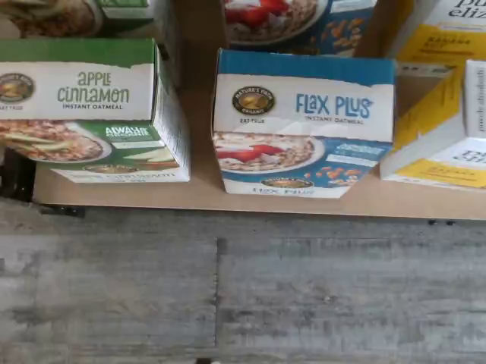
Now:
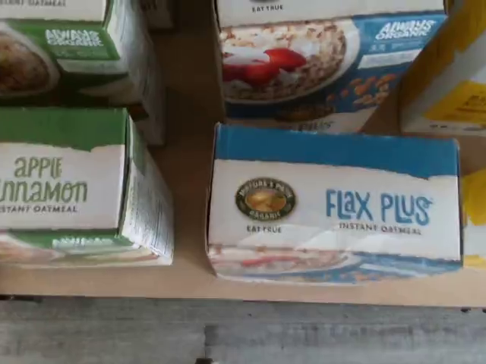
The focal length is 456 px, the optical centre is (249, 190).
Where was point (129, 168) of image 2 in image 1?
[157, 81]
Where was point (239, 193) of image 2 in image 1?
[235, 96]
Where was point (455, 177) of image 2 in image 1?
[391, 85]
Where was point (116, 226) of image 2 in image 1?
[149, 119]
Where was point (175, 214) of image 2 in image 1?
[191, 142]
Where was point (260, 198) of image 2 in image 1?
[250, 100]
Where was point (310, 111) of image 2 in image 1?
[299, 52]
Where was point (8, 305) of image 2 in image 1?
[58, 220]
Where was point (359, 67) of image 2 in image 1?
[331, 11]
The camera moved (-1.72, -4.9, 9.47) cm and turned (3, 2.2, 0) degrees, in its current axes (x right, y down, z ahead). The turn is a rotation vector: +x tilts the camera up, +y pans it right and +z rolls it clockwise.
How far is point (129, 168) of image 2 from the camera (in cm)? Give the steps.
In image 1: (157, 81)
Lens distortion: small
With the camera's turn undone = (157, 81) rotated by (-3, -2.2, 0) degrees = (140, 105)
Shift in y = 105 - 168 = -63 px
Pixels from centre = 105 - 190 = -85 px
Depth = (focal length * move down - pixels from centre * move ahead) / shift = (456 * (-4.9) - (-85) * 9.47) / (-63) = (-2234.4 - (-804.95)) / (-63) = -1429.45 / (-63) = 22.7 cm
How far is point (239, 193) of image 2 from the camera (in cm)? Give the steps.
In image 1: (235, 96)
Lens distortion: small
With the camera's turn undone = (235, 96) rotated by (-3, -2.2, 0) degrees = (218, 120)
Shift in y = 120 - 193 = -73 px
Pixels from centre = 120 - 190 = -70 px
Depth = (focal length * move down - pixels from centre * move ahead) / shift = (456 * (-4.9) - (-70) * 9.47) / (-73) = (-2234.4 - (-662.9)) / (-73) = -1571.5 / (-73) = 21.5 cm
